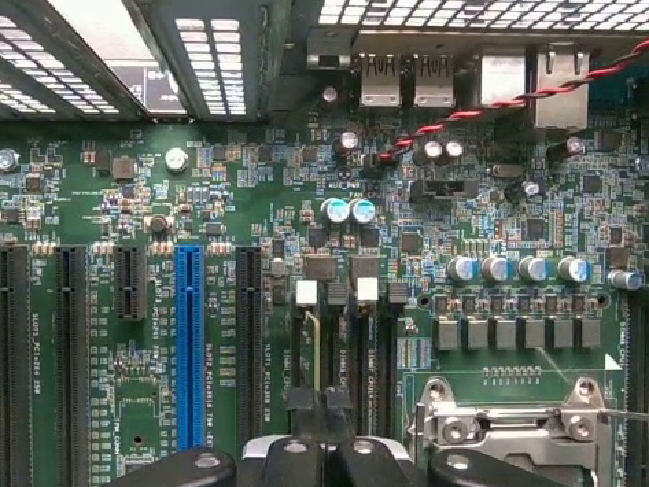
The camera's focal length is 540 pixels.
Estimate the distance between the camera and the motherboard near <253, 217>.
A) 0.360 m B) 0.190 m C) 0.100 m D) 0.053 m
Answer:
B
I want the one farther from the camera, pixel <44, 336> or pixel <556, 11>.
A) pixel <44, 336> B) pixel <556, 11>
Answer:
A
Are the camera and pixel <269, 39> more than 0.06 m apart?
A) Yes B) No
Answer:
A
What's the distance to pixel <527, 375> from the camera position?
A) 0.204 m B) 0.140 m
Answer:
A
What is the distance between the camera and pixel <228, 244>?
A) 0.026 m B) 0.189 m C) 0.050 m D) 0.098 m
Answer:
B
Work out how far pixel <375, 277> is from the camera's viewpoint.
A) 0.129 m B) 0.183 m
Answer:
B
How far is pixel <506, 45> from where the picture was taken?
A) 0.168 m B) 0.788 m C) 0.077 m D) 0.363 m
Answer:
A
So how far is the motherboard near <253, 217> from pixel <556, 11>?
A) 0.051 m B) 0.110 m C) 0.035 m D) 0.075 m
Answer:
B
